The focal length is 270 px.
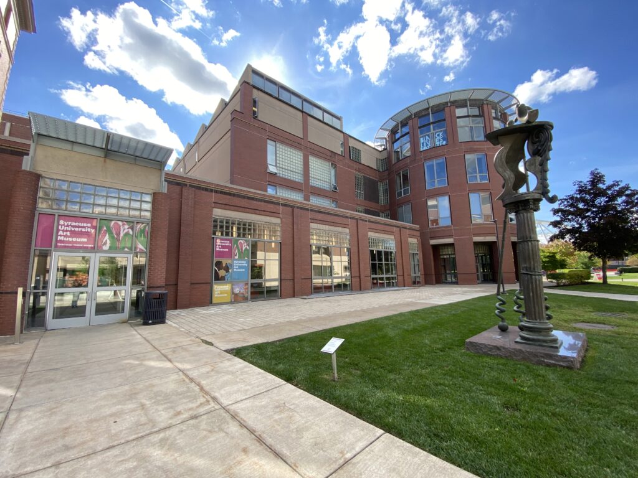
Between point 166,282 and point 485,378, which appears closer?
point 485,378

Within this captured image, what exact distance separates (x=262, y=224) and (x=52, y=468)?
47.3 ft

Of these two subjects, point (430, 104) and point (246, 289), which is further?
point (430, 104)

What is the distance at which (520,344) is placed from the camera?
5078 mm

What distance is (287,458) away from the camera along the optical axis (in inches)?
98.7

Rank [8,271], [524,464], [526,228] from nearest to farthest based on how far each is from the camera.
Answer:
[524,464], [526,228], [8,271]

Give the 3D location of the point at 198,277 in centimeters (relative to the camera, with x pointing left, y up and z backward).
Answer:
(594, -189, -1350)

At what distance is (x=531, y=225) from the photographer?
18.2 ft

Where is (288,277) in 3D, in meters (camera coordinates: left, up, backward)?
(1.95, -2.43, -17.34)

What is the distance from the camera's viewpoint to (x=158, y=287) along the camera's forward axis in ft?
34.4

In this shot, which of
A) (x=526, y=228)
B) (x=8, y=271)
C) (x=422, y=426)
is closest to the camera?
(x=422, y=426)

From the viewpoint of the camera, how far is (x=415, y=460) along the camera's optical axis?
241 centimetres

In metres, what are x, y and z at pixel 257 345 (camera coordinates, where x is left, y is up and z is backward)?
(1.42, -2.47, -6.33)

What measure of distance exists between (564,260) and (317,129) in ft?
139

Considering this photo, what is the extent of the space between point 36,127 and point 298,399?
37.3ft

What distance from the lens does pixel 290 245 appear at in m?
17.7

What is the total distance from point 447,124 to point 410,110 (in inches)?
198

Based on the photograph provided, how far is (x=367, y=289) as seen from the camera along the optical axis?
22.7m

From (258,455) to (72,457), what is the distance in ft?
5.85

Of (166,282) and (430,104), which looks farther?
(430,104)

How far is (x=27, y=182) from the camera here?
838 centimetres

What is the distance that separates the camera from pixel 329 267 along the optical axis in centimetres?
2052

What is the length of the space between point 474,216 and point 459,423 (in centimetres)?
3012
